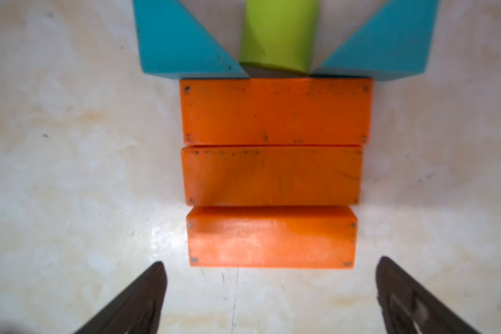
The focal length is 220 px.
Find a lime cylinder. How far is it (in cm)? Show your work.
Pixel: (280, 27)
Opposite edges: (244, 20), (315, 31)
Apparent size = sqrt((315 - 244)^2 + (31 - 20)^2) = 72 px
Physical size ≈ 3.3 cm
Depth = focal length * physical size / apparent size = 220 * 3.3 / 72 = 10.1 cm
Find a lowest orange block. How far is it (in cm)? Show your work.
Pixel: (271, 236)
Opposite edges: (187, 237), (356, 237)
Apparent size = 356 - 187 = 169 px
Physical size ≈ 8.7 cm
Depth = focal length * physical size / apparent size = 220 * 8.7 / 169 = 11.3 cm
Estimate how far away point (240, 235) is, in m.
0.112
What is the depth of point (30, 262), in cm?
13.5
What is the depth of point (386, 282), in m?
0.095
